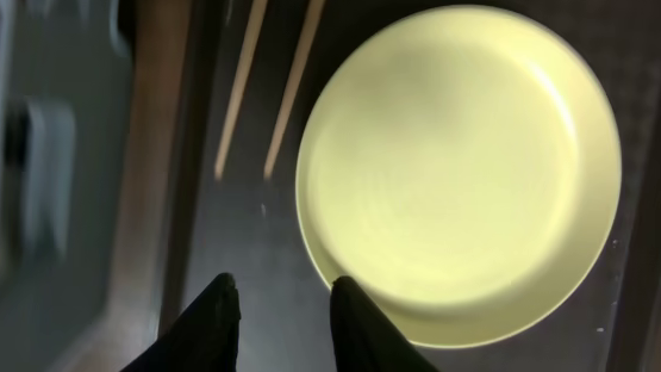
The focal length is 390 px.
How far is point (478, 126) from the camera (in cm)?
22.5
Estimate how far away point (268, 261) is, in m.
0.22
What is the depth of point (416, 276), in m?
0.23
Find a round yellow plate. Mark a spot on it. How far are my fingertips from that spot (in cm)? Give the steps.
Where the fingertips would meet: pixel (281, 295), depth ~ 9.5 cm
Round yellow plate: pixel (457, 175), depth ~ 22.6 cm
Ahead = object depth - fingertip depth = 22.6 - 9.5 = 13.1 cm
Right of the fingertips ~ 10.2 cm
Down from the fingertips ~ -2.3 cm
Total distance = sqrt(ahead**2 + right**2 + down**2) = sqrt(13.1**2 + 10.2**2 + (-2.3)**2) = 16.8 cm
